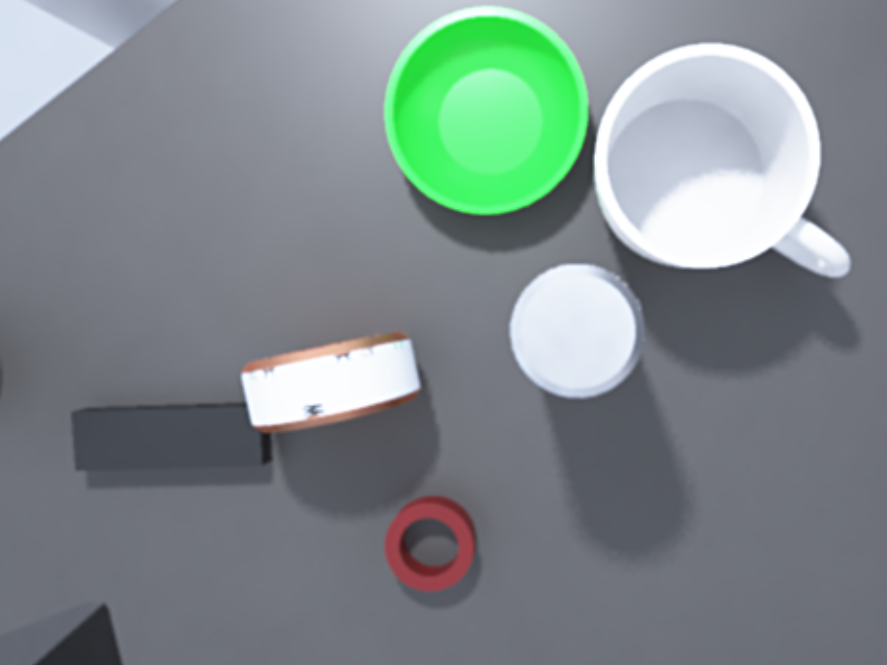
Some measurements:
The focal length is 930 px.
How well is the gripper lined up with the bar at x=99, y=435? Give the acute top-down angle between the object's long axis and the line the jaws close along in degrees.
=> 0
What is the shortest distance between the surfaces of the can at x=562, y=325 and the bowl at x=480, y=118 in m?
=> 0.038
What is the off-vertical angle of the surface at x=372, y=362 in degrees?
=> 47
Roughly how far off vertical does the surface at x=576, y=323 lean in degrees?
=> 90
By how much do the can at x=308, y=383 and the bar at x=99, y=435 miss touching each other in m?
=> 0.012
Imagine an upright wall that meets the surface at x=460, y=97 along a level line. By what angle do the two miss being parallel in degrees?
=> 89
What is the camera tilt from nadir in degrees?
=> 8
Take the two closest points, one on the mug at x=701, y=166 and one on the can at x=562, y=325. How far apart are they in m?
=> 0.019
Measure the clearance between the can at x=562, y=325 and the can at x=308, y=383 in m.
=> 0.056
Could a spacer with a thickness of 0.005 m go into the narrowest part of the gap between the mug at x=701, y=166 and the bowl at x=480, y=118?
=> yes
